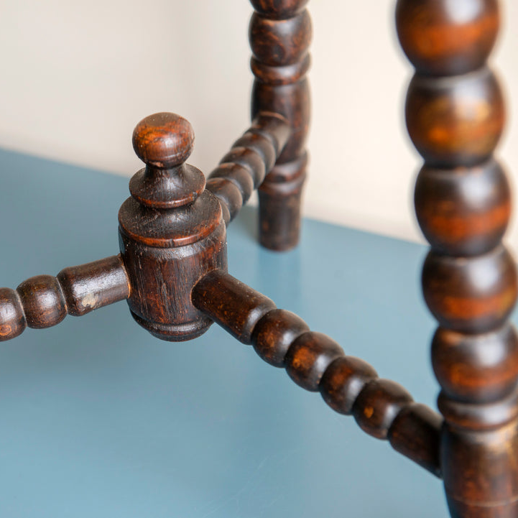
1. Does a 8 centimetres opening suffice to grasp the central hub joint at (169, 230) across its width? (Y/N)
Y
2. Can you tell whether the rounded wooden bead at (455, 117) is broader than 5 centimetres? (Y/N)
N
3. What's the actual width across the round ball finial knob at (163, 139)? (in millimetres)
approx. 30 millimetres
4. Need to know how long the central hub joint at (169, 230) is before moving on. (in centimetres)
approx. 11 centimetres
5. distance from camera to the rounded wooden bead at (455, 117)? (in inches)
approx. 21 inches
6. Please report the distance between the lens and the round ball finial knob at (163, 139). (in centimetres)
approx. 67 centimetres
